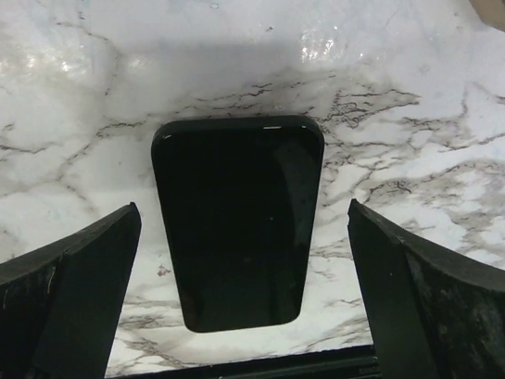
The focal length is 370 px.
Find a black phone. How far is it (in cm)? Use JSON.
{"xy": [238, 179], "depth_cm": 16.0}
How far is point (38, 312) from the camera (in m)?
0.081
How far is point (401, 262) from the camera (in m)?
0.093
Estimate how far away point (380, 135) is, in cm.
16.7
